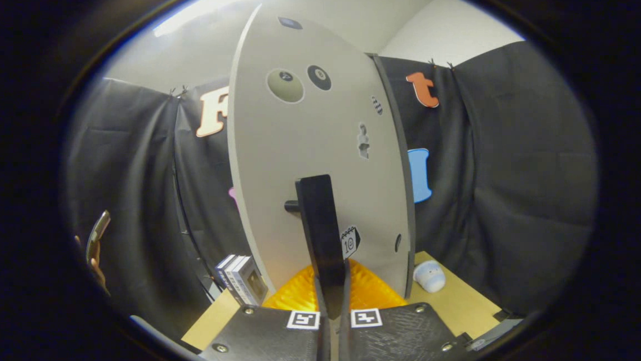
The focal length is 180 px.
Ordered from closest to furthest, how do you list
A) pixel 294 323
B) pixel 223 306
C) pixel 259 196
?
pixel 294 323
pixel 259 196
pixel 223 306

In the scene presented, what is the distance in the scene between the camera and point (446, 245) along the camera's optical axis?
0.631 metres

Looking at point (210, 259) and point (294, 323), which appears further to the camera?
point (210, 259)

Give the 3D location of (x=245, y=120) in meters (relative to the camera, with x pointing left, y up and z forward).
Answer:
(0.048, 0.044, 0.102)

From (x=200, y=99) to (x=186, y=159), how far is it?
0.962 ft

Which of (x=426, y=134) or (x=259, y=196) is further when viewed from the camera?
(x=426, y=134)

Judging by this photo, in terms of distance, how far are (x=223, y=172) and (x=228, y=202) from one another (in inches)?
4.78

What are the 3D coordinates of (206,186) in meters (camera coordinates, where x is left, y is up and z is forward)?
(0.426, -0.018, 0.583)

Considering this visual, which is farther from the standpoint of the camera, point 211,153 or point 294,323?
point 211,153

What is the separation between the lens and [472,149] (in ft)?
1.856

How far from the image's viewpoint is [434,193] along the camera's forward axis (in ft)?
2.040

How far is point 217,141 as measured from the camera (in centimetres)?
57.0

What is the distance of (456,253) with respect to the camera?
24.86 inches

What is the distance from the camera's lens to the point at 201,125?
56.6 centimetres

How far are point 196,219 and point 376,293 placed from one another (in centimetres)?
73.6

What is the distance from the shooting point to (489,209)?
0.502 meters

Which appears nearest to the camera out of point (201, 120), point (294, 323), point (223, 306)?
point (294, 323)

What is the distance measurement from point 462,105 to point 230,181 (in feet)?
3.291

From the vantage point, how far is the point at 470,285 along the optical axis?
525mm

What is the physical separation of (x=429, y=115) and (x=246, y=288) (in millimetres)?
865

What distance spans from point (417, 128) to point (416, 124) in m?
0.016

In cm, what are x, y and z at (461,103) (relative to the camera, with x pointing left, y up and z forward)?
(-60.2, 40.8, 55.2)

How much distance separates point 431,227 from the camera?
627mm
